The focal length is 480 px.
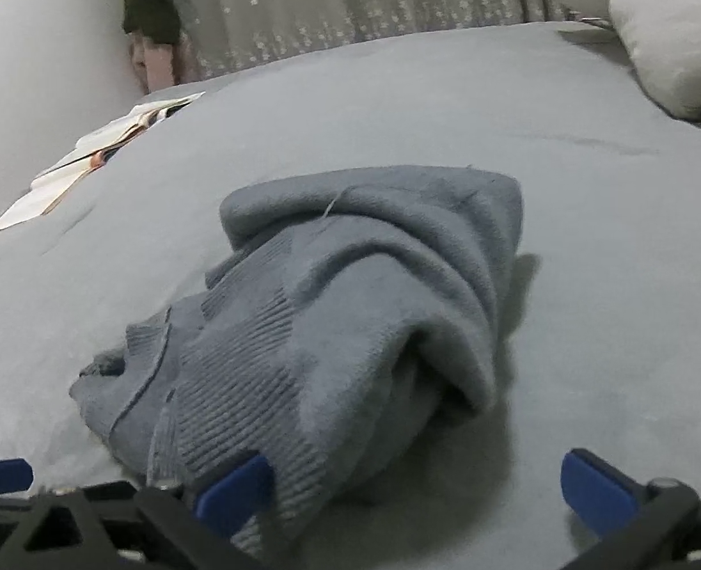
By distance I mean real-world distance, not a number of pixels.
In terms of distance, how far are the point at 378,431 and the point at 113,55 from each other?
8.447 feet

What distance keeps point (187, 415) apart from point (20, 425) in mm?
211

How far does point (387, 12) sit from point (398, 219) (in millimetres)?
2200

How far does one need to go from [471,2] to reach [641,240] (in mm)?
2125

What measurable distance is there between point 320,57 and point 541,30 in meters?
0.581

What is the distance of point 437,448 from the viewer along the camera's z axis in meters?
0.188

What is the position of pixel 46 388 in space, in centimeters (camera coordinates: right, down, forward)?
(-23.6, 6.9, 30.5)

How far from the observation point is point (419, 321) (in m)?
0.146

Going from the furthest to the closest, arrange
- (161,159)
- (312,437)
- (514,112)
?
(161,159)
(514,112)
(312,437)

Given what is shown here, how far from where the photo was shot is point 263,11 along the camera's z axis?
210.8 cm

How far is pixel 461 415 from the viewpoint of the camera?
0.187 meters

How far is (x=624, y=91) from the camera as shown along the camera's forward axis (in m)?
0.524

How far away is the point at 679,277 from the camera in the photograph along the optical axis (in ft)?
0.748

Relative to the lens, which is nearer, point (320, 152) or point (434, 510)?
point (434, 510)

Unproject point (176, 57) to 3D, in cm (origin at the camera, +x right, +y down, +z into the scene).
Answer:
(-93.0, -119.1, 216.8)

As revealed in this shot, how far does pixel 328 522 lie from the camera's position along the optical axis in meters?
0.172

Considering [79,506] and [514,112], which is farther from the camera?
[514,112]

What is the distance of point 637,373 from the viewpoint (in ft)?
0.613

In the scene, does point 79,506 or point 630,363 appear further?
point 630,363

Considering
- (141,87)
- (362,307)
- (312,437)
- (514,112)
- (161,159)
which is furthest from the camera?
(141,87)

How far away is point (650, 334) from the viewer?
20.2 centimetres

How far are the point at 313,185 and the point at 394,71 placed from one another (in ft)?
2.225

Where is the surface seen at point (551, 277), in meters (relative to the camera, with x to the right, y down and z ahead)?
(0.114, -0.006, 0.256)
